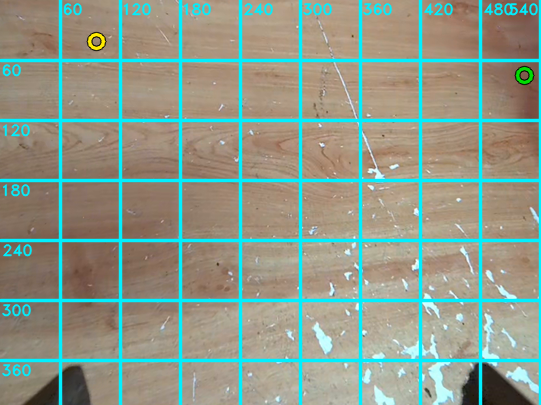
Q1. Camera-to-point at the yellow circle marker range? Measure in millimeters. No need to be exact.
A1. around 317 mm

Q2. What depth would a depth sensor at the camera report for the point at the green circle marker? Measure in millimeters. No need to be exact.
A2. around 452 mm

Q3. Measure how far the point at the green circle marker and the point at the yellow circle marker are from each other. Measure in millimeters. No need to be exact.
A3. around 472 mm

